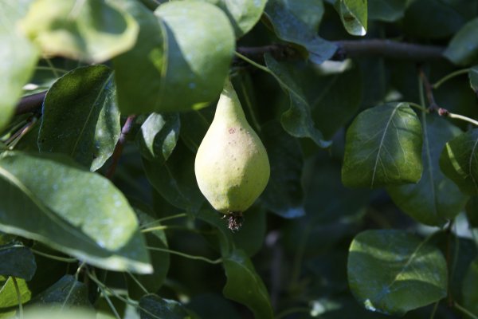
Say which is more distant from the camera: the green leaf at column 432, row 181 or the pear at column 231, row 160.
green leaf

Not the pixel distance, the real one: how far is the pear at column 231, row 160 from the green leaf at column 432, row 181? Measure in cm. Digits only.
17.4

Is the green leaf at column 432, row 181 small enough across to fit a 10 cm opening? Yes or no?
yes

Please work out how wide the pear at column 231, row 160 is. Measure in cm. Digits only.
3.9

The pear at column 231, row 160 length? Measure in cm. Digits only.
7.9

